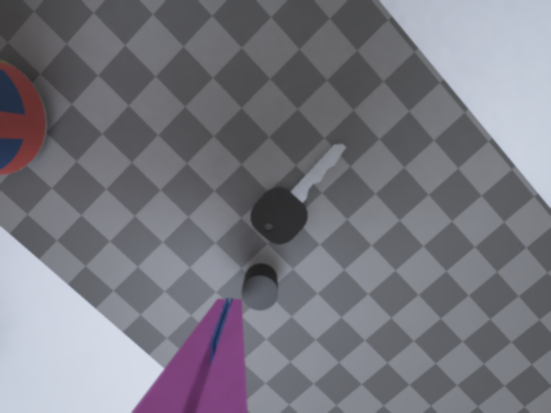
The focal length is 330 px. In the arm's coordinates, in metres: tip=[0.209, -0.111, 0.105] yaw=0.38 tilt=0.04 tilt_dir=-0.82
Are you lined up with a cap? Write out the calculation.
Cap: pixel (260, 286)
Where the gripper would land: (236, 281)
Error right in the image ≈ 0.013 m
Error up in the image ≈ 0.005 m
Image right, in the arm's axes = (cos(yaw), sin(yaw)) = (cos(0.38), sin(0.38)) = (0.929, 0.371)
Image up, in the arm's axes = (-sin(yaw), cos(yaw)) = (-0.371, 0.929)
Move = error right × image right + error up × image up = 0.013 × (0.929, 0.371) + 0.005 × (-0.371, 0.929) = (0.010, 0.009) m
Target = tip + move = (0.209, -0.111) + (0.010, 0.009) = (0.219, -0.102) m
Length of the move = √(0.010² + 0.009²) = 0.013 m
Lined up (within 0.02 m)? 0.013 < 0.02, so yes
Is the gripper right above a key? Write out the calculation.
Key: pixel (290, 203)
Where the gripper would land: (236, 281)
Error right in the image ≈ 0.027 m
Error up in the image ≈ 0.041 m
Image right, in the arm's axes = (cos(yaw), sin(yaw)) = (cos(0.38), sin(0.38)) = (0.929, 0.371)
Image up, in the arm's axes = (-sin(yaw), cos(yaw)) = (-0.371, 0.929)
Move = error right × image right + error up × image up = 0.027 × (0.929, 0.371) + 0.041 × (-0.371, 0.929) = (0.010, 0.048) m
Target = tip + move = (0.209, -0.111) + (0.010, 0.048) = (0.219, -0.063) m
Length of the move = √(0.010² + 0.048²) = 0.049 m
Lined up (within 0.02 m)? 0.049 ≥ 0.02, so no
